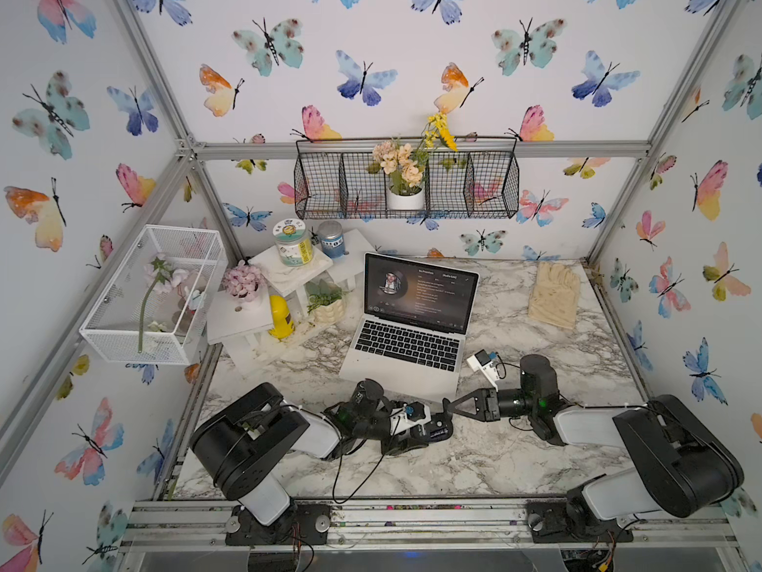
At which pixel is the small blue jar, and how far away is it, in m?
(330, 231), 0.985 m
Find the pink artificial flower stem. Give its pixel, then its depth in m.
(160, 272), 0.760 m
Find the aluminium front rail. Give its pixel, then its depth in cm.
(387, 524), 76.2 cm
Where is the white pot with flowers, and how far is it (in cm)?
(404, 165), 82.6 cm
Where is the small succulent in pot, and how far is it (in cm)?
(327, 306), 98.7 cm
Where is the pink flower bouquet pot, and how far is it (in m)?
(243, 281), 0.826 m
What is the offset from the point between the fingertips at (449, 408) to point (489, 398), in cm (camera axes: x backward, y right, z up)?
4.8, 7.4, 3.5
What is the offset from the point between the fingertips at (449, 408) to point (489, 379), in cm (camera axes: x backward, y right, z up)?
1.3, 8.3, 6.6
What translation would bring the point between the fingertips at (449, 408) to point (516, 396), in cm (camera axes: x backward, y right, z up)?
3.4, 13.4, 3.6
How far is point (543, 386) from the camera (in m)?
0.70
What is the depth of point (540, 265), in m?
1.21
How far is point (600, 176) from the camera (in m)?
1.03
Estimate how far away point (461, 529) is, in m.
0.75
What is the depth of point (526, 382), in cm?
73.3
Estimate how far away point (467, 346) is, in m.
1.02
